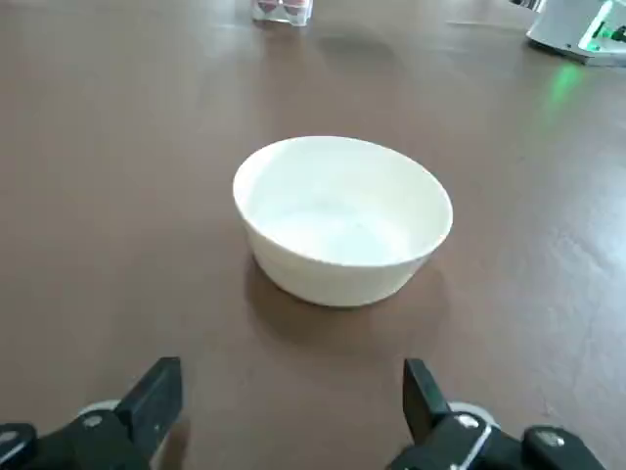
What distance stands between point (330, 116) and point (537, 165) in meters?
0.208

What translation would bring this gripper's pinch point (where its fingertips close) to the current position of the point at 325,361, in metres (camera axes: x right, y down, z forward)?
(0.013, 0.007, 0.026)

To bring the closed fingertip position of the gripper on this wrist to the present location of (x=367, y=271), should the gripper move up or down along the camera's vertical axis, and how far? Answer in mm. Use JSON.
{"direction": "up", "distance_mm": 36}

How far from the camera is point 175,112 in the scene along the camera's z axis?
356mm

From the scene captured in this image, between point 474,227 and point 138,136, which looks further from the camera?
point 138,136

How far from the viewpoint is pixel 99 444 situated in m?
0.085

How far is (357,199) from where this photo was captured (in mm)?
249

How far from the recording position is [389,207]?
0.795ft

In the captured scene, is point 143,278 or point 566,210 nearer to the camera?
point 143,278

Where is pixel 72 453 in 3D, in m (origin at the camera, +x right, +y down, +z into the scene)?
(-0.054, 0.047, 0.084)

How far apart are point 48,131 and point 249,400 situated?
0.283 metres

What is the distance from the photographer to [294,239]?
0.756ft

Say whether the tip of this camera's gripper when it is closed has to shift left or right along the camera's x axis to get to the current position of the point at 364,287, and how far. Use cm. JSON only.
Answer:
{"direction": "right", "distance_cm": 3.3}

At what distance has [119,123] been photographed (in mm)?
327

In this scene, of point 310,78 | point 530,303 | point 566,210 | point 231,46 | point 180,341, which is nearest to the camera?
point 180,341

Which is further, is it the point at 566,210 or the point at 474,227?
the point at 566,210

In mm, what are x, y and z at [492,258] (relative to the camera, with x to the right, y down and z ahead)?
(118, 12, 251)

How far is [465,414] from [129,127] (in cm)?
33.3

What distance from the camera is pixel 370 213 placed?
0.248 m

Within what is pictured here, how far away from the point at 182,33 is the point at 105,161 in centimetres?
35.2

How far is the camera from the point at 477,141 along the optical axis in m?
0.386

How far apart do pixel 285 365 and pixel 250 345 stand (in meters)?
0.020

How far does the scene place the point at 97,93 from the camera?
1.202 feet

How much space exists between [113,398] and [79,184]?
165 millimetres

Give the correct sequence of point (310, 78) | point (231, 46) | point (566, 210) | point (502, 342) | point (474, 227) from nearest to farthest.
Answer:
point (502, 342)
point (474, 227)
point (566, 210)
point (310, 78)
point (231, 46)

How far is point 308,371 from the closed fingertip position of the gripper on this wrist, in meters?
0.024

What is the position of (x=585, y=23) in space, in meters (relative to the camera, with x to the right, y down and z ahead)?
(0.509, -0.409, 0.709)
